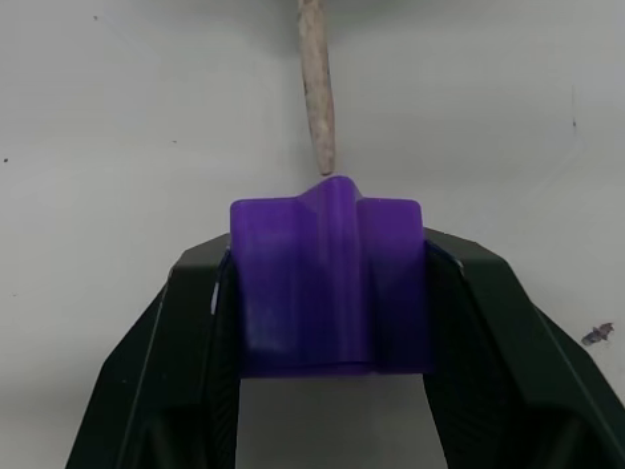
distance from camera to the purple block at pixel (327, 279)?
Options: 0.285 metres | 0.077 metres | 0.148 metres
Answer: 0.077 metres
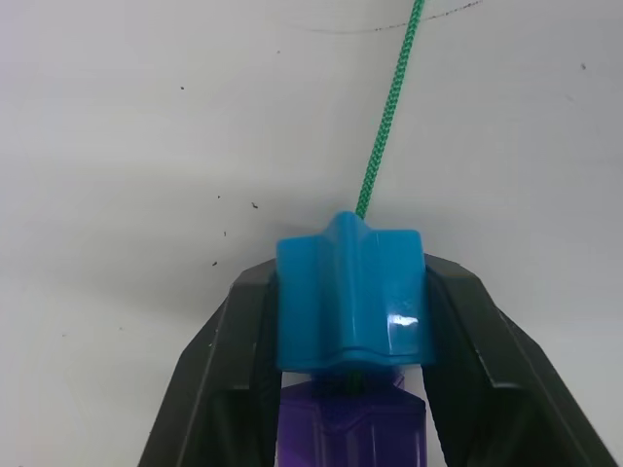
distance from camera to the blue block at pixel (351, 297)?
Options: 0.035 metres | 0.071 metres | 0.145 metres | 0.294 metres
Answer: 0.071 metres
